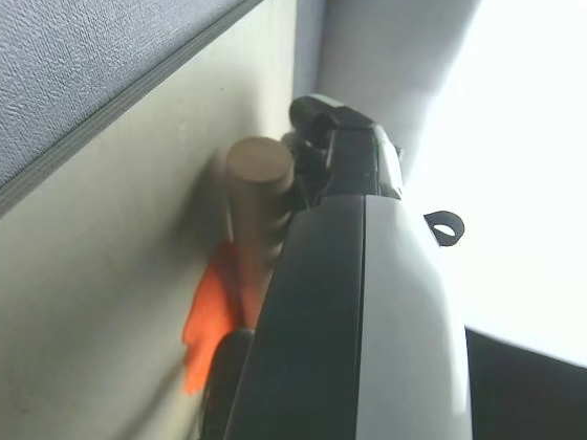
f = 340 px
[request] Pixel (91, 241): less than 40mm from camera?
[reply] No
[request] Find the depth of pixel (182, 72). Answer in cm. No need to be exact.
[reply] About 10cm
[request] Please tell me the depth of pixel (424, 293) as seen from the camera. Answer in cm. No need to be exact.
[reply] About 6cm
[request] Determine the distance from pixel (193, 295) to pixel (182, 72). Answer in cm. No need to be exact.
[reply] About 9cm
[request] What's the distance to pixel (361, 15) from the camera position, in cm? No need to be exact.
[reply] About 25cm
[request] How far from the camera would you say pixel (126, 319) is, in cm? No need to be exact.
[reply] About 11cm
